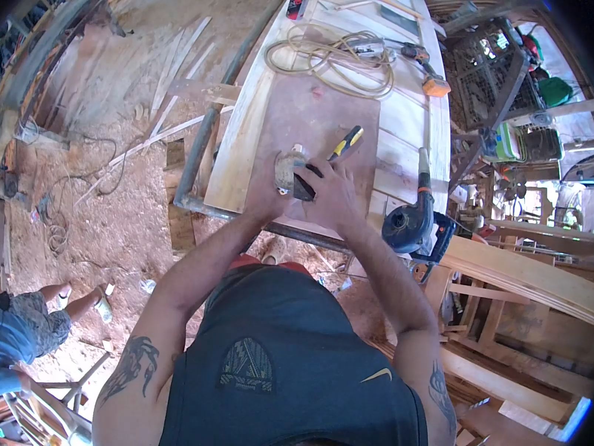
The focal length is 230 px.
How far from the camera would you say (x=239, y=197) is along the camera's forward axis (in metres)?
0.58

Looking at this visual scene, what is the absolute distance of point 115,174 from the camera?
121.8cm

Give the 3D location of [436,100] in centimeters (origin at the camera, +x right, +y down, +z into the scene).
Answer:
(60.1, -52.5, 73.7)

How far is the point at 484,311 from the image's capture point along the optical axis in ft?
3.94

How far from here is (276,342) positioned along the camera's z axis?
225 mm

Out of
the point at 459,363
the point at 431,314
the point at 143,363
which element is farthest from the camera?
the point at 459,363

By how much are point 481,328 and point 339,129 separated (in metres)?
1.77

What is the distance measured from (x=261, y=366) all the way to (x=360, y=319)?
5.296ft

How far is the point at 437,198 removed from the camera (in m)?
0.72

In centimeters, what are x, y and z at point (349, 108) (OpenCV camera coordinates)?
(17.4, -36.7, 65.4)

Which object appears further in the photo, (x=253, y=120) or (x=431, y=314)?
(x=253, y=120)

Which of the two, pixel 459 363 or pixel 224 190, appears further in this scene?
pixel 459 363

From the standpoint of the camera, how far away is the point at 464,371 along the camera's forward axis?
115.1 cm

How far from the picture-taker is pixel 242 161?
1.900 feet

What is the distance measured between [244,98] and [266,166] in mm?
290

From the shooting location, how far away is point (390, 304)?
1.210ft

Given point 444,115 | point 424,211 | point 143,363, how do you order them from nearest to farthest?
1. point 143,363
2. point 424,211
3. point 444,115

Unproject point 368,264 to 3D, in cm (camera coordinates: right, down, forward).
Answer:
(12.8, 7.1, 38.5)

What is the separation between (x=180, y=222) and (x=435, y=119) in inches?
43.33

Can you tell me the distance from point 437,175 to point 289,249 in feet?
3.31

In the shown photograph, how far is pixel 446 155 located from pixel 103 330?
238.0 cm

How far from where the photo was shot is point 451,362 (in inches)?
49.61
